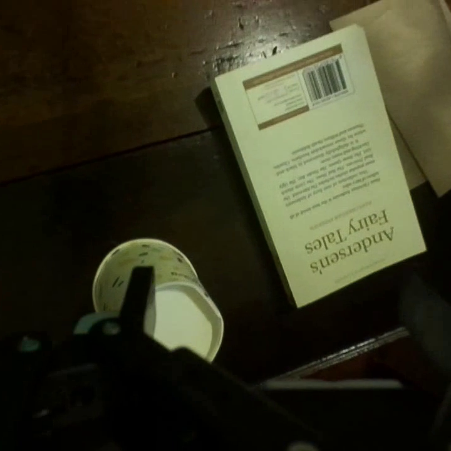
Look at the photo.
Prompt: Would you say the white book is wider than 3 in? Write 1 for yes and 0 for no.
Response: 1

Prompt: The length of the white book is what? Tell me briefly.
Response: around 7.7 in

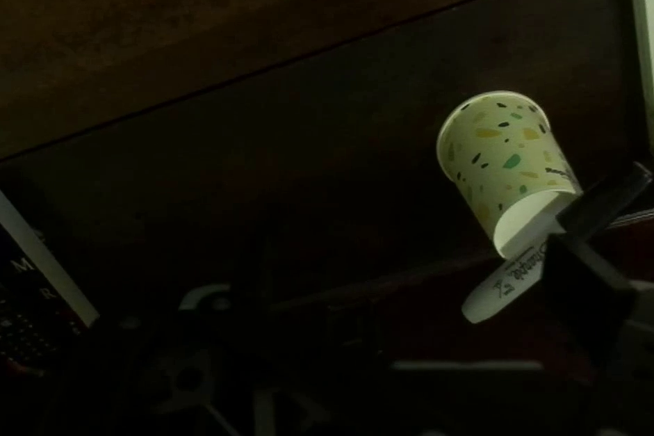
Prompt: Would you say the cup is wider than 1.1 in? Write 1 for yes and 0 for no.
Response: 1

